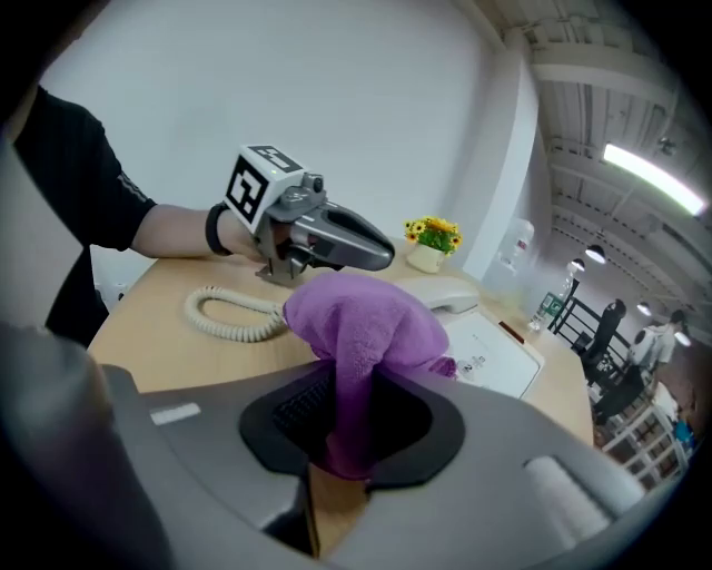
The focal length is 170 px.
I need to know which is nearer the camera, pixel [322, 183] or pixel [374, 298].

Between pixel [322, 183] and pixel [374, 298], the lens is nearest to pixel [374, 298].

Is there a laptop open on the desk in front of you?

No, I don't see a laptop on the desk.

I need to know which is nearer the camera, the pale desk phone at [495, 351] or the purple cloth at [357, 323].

Depth-wise, of the pale desk phone at [495, 351] and the purple cloth at [357, 323], the nearer is the purple cloth.

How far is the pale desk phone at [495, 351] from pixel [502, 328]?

The distance from the pale desk phone at [495, 351] to pixel [502, 328] is 42 mm.

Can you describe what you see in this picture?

A gripper holds a purple cloth over a light wooden desk, where a person in black is using another handheld gripper near a white phone and a pot of yellow flowers.

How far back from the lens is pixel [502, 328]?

The distance between the lens and pixel [502, 328] is 158 mm.

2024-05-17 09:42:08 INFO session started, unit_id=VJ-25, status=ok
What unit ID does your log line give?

It's VJ-25.

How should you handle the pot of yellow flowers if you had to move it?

Grip the pot rather than the blooms, and keep it upright.

